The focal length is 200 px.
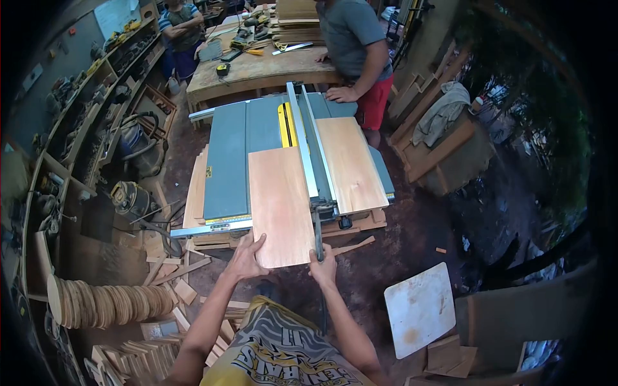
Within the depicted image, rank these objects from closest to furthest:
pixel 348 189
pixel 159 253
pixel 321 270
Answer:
pixel 321 270 → pixel 348 189 → pixel 159 253

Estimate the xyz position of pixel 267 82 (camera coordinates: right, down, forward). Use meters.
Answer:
(-0.193, -0.687, 0.977)

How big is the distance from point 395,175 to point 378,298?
1.11m

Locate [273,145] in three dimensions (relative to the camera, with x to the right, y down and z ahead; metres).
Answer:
(-0.103, -0.214, 0.720)

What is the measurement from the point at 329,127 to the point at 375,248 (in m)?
1.08

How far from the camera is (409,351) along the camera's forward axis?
78.1 cm

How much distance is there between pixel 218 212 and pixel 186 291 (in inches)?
42.78

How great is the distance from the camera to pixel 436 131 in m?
1.33

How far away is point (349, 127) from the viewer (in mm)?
718

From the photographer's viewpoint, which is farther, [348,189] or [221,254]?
[221,254]

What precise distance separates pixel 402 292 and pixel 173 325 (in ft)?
5.23

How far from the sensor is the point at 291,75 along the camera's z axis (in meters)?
0.99

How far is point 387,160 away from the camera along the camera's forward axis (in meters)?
1.80

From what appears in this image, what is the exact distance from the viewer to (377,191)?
63.1cm

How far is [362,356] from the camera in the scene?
33.0 centimetres

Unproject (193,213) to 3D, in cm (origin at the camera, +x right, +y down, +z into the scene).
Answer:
(-48.1, 5.0, 79.6)

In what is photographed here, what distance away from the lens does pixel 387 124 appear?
73.08 inches

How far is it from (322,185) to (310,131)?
239 millimetres

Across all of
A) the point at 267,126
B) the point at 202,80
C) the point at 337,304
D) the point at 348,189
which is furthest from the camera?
the point at 202,80

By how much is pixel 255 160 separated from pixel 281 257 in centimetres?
33.0

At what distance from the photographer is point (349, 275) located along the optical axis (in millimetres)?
1375

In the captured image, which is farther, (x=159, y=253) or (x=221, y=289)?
(x=159, y=253)
